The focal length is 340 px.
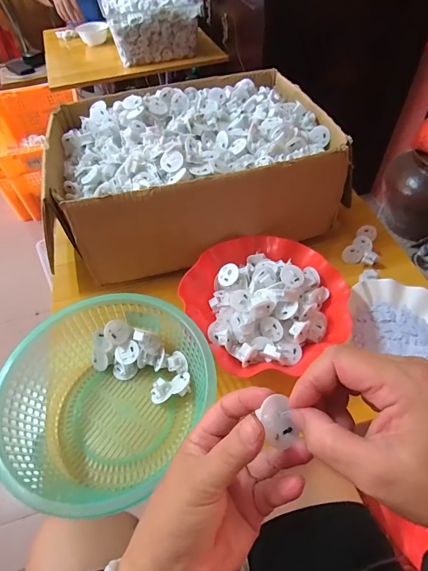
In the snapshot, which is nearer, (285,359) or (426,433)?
(426,433)

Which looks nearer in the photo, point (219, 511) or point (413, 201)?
point (219, 511)

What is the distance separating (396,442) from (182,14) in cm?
131.9

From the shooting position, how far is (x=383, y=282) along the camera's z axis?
519mm

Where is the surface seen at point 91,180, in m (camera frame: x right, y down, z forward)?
(-0.190, -0.162, 0.528)

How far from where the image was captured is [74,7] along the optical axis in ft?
4.28

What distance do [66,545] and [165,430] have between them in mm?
218

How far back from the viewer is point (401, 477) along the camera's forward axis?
16.5cm

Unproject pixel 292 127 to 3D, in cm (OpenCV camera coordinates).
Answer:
(12.2, -24.6, 53.5)

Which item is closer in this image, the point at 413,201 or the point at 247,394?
the point at 247,394

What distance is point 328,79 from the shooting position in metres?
1.46

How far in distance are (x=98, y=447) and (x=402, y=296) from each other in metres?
0.47

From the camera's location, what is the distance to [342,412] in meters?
0.22

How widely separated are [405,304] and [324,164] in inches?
9.48

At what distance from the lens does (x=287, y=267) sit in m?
0.47

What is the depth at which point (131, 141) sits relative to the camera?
0.55 m

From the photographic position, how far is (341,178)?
20.49 inches

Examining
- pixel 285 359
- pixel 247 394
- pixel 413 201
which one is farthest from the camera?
pixel 413 201

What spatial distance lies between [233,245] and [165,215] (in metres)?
0.11

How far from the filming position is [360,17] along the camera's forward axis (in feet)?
4.13

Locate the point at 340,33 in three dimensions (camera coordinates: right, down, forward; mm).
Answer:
(488, -976, 1336)

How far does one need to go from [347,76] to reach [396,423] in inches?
62.81

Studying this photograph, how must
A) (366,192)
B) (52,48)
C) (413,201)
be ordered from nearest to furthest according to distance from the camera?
(413,201)
(52,48)
(366,192)
